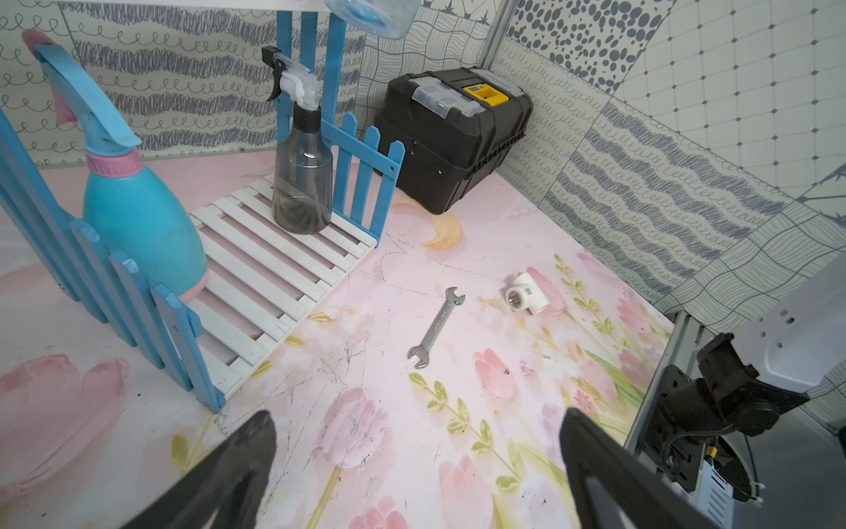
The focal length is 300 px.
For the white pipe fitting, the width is six centimetres.
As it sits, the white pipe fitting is four centimetres tall.
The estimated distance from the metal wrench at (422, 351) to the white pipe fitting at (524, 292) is twenty centimetres.
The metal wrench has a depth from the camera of thirty-nine centimetres.
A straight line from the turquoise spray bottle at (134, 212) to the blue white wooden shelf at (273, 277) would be fifteen centimetres long.
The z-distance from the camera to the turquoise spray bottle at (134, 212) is twenty-five centimetres.
